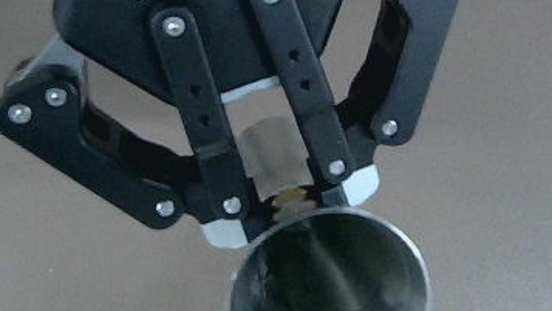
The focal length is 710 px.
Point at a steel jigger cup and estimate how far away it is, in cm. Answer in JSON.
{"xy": [334, 276], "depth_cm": 18.2}
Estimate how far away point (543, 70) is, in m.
0.39
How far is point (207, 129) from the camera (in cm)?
19.0
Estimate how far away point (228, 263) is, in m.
0.37
